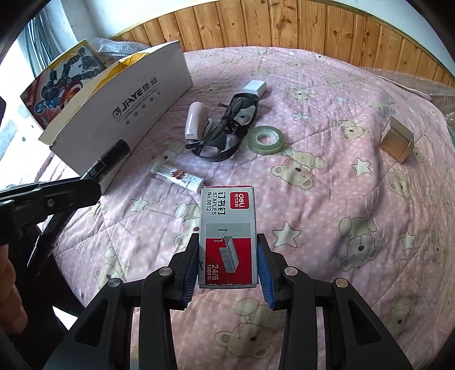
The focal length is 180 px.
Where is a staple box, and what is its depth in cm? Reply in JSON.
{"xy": [227, 227], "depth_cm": 11.2}
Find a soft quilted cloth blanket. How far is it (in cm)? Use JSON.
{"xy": [327, 199], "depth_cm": 17.0}
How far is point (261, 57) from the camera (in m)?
0.395
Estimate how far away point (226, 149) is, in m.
0.214
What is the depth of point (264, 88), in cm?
27.9
